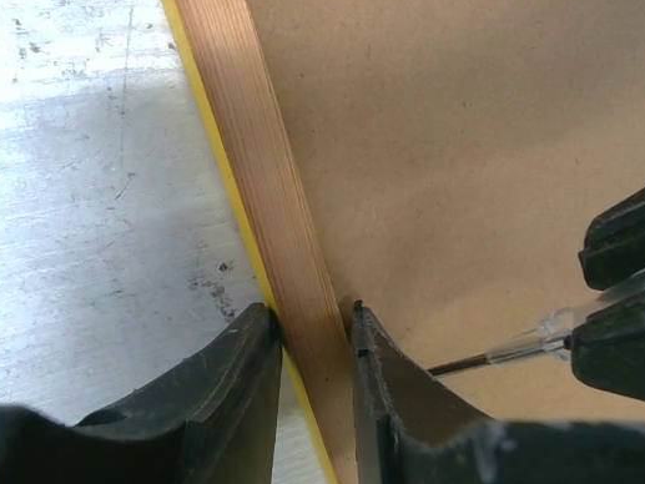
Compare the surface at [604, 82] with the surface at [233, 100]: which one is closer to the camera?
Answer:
surface at [233, 100]
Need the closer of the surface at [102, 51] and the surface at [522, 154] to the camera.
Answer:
surface at [102, 51]
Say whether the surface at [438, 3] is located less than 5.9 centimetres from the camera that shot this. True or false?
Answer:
False.
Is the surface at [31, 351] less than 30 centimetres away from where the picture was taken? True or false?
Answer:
True.
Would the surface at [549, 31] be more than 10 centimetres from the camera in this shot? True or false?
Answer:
True.
